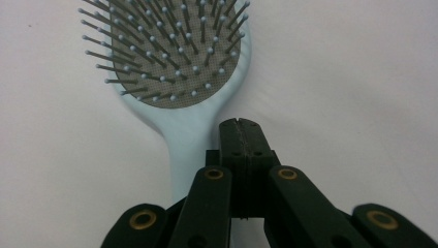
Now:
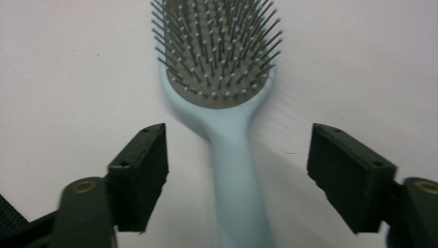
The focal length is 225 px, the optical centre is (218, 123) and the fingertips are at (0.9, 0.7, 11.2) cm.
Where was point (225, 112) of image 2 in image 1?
[182, 111]
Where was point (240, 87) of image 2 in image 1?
[200, 80]
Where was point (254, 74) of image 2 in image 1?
[217, 62]
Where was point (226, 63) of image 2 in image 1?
[183, 51]
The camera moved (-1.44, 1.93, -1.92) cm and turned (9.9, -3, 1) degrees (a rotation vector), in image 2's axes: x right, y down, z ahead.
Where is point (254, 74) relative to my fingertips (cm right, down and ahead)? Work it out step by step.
Same point in image 1: (217, 62)
Lens distortion: small
Without the rotation = (217, 62) rotated by (-9.9, 3, -1) degrees = (228, 102)
Disparity in y = 102 - 74 = 28 px
Pixels from centre = 102 - 123 = -21 px
Depth = (focal length · move down - pixels from centre · move ahead) / disparity = (225 · 1.93 - (-21) · (-1.92)) / 28 = (434.25 - 40.32) / 28 = 393.93 / 28 = 14.1 cm
Right of the camera = (x - centre x) · depth / focal length = (254 - 218) · 14.1 / 225 = 2.3 cm
Down from the camera = (y - centre y) · depth / focal length = (74 - 123) · 14.1 / 225 = -3.1 cm
From the fingertips = (right, down, depth) - fingertips = (2.3, -3.1, 14.1) - (0.9, 0.7, 11.2) = (1.4, -3.8, 2.9) cm
Would closing now pinch that exact spot? no
